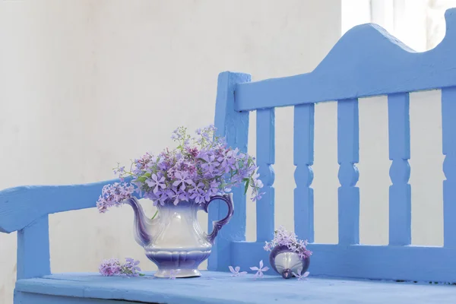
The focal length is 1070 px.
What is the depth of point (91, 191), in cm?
252.2
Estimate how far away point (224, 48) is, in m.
3.44
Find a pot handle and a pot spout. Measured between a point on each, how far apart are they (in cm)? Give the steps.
Pot handle: at (222, 221), depth ≈ 242.7 cm
Pot spout: at (140, 223), depth ≈ 238.2 cm
Gap in the image plane ≈ 18.0 cm
Depth gap = 242.7 - 238.2 = 4.5 cm
Total distance = √(gap in the image plane² + depth gap²) = √(18.0² + 4.5²) = 18.6 cm
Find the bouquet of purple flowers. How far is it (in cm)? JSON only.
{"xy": [185, 172], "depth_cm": 233.7}
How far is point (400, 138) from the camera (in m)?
2.35
